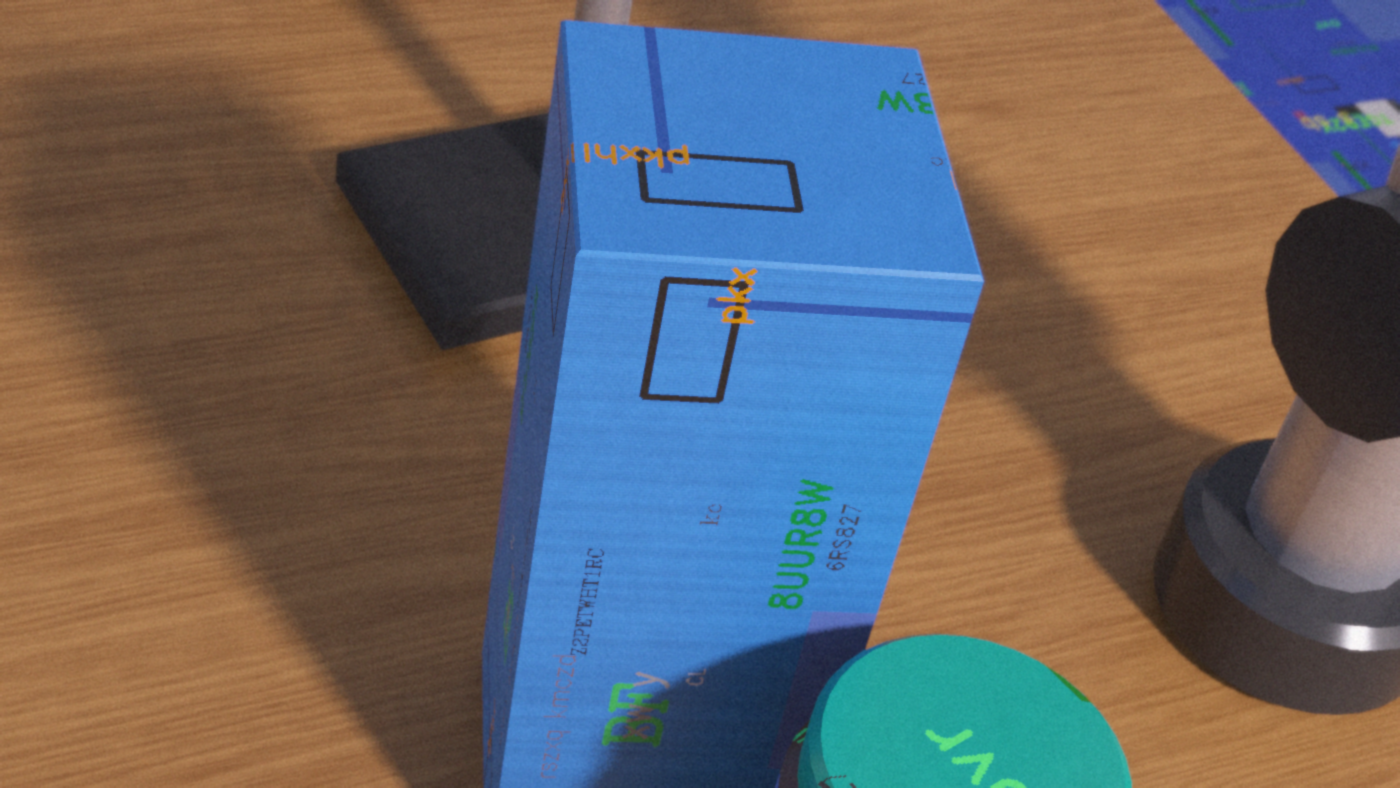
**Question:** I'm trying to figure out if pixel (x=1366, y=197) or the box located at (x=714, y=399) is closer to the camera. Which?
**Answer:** the box located at (x=714, y=399)

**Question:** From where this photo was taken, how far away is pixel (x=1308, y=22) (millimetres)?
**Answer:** about 2207 mm

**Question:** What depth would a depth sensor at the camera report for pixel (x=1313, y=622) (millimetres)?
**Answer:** about 526 mm

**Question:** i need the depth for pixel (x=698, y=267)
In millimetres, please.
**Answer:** about 346 mm

